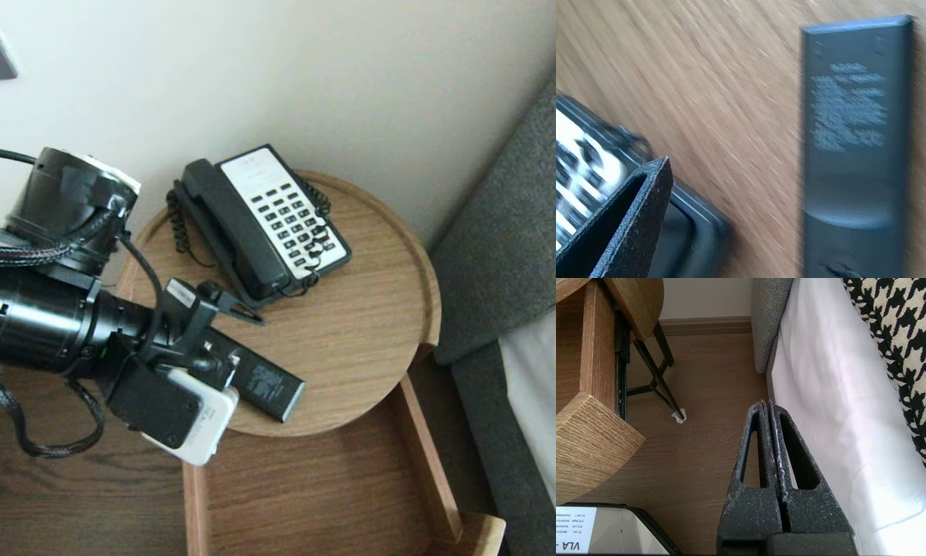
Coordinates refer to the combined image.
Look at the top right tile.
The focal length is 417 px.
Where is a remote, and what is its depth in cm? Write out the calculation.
Position in the image: (853, 210)
Opposite edges: (802, 213), (905, 213)
Size in the image = 905 - 802 = 103 px
Real size ~ 4.6 cm
Distance = focal length * real size / size in the image = 417 * 4.6 / 103 = 18.6 cm
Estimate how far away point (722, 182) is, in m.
0.243
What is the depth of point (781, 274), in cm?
22.8
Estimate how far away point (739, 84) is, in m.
0.241
